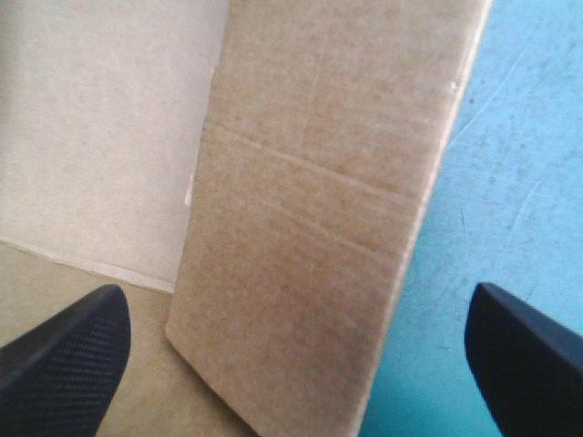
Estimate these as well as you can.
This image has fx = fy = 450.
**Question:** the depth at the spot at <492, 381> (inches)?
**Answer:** Roughly 4 inches

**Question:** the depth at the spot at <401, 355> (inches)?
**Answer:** Roughly 9 inches

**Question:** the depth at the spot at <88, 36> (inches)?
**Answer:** Roughly 9 inches

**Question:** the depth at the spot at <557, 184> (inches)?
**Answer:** Roughly 8 inches

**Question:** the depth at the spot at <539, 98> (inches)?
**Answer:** Roughly 8 inches

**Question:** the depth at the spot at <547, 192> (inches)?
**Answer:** Roughly 8 inches

